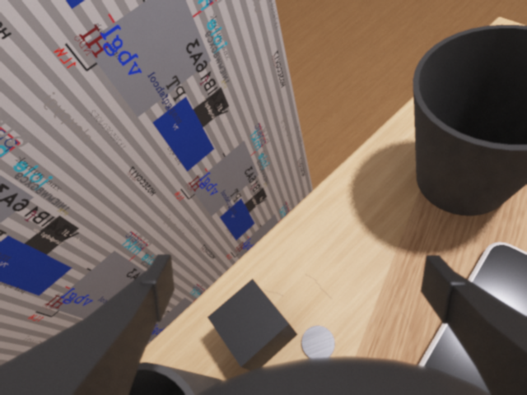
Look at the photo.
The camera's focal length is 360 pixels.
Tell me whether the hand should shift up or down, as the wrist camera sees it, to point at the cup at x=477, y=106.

up

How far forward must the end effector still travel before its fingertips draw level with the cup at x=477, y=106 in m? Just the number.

0.141

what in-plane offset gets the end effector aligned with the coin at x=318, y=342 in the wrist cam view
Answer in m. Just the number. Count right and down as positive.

0.021, 0.092

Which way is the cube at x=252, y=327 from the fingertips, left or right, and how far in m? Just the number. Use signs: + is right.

-0.019

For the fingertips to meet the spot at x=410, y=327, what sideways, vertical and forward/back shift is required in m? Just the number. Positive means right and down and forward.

0.076, 0.080, 0.072

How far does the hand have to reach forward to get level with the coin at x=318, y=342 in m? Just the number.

0.072

